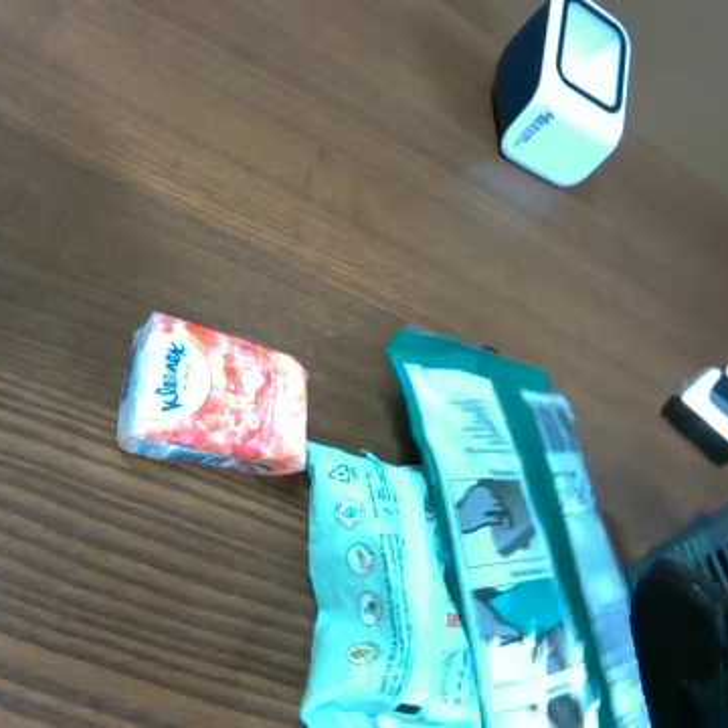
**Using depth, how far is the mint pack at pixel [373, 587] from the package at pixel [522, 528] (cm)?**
About 7.7 centimetres.

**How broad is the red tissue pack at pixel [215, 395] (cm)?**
About 5.2 centimetres.

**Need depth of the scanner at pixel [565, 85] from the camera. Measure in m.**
About 0.479 metres.

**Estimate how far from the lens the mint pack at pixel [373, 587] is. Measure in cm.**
About 25.2 centimetres.

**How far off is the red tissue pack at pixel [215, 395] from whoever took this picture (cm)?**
About 25.5 centimetres.

